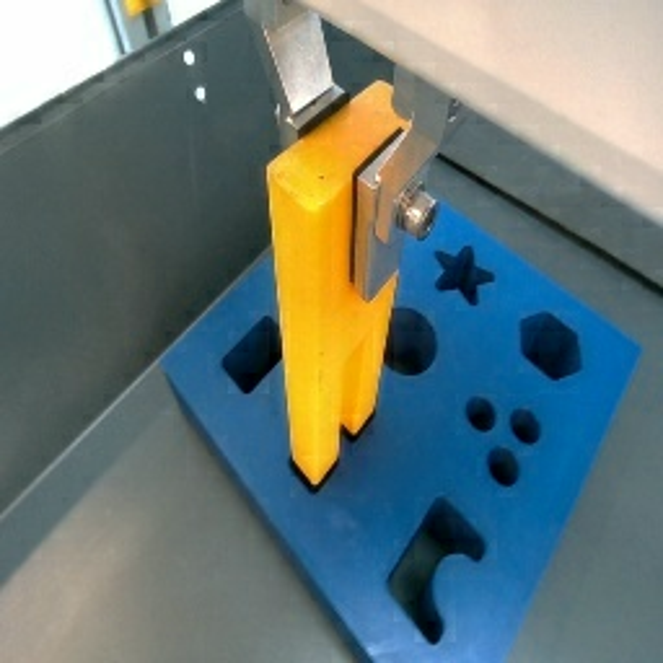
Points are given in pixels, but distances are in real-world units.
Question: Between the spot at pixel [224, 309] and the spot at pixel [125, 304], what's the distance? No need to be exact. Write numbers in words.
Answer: eight centimetres

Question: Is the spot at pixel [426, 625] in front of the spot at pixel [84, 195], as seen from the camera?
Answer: yep

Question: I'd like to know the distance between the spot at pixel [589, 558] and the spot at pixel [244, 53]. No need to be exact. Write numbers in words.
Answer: thirty-six centimetres

